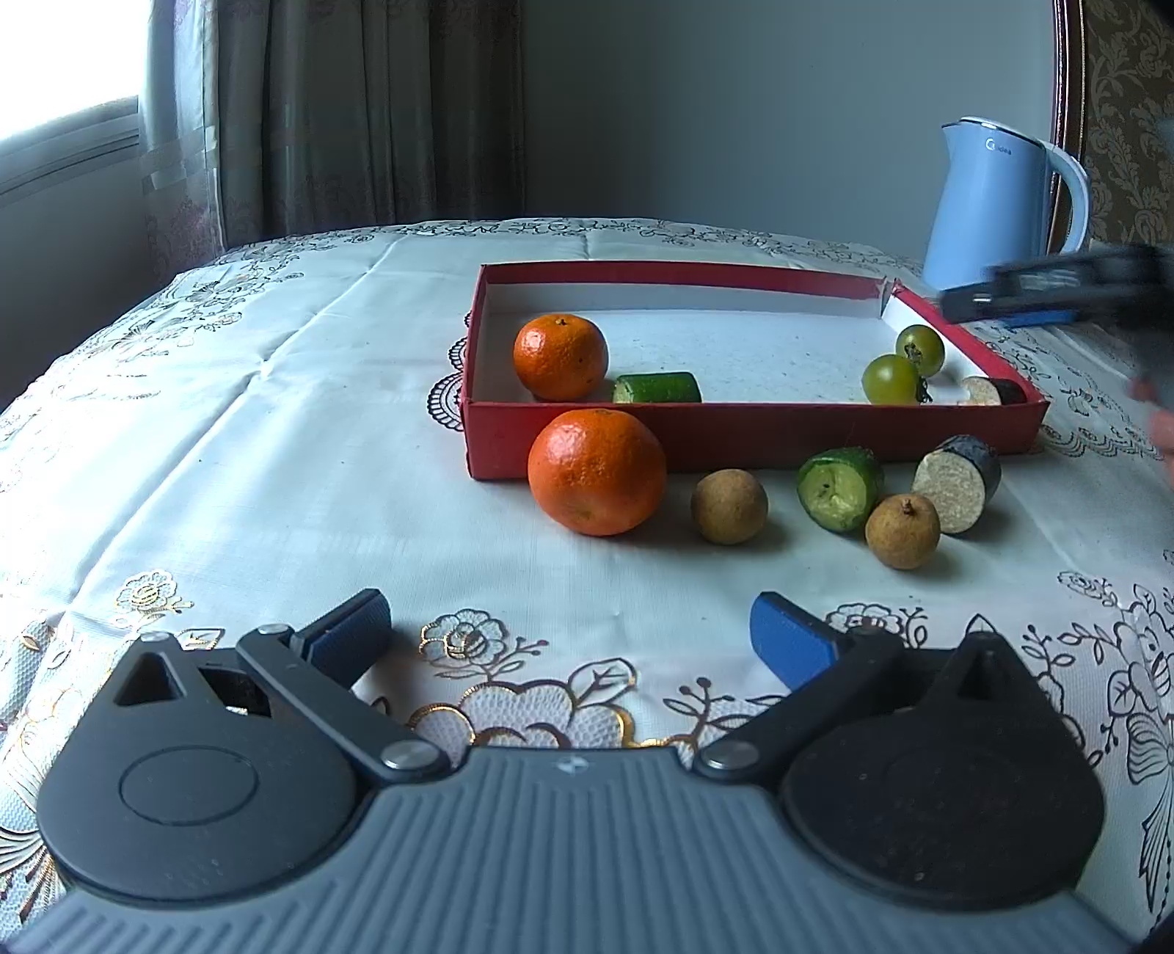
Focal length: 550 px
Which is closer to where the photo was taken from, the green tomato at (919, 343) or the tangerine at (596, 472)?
The tangerine

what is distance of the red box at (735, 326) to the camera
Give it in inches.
13.7 inches

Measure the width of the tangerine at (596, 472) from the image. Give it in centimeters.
4.4 centimeters

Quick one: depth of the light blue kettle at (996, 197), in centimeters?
41.8 centimeters

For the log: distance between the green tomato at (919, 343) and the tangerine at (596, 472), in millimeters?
249 millimeters

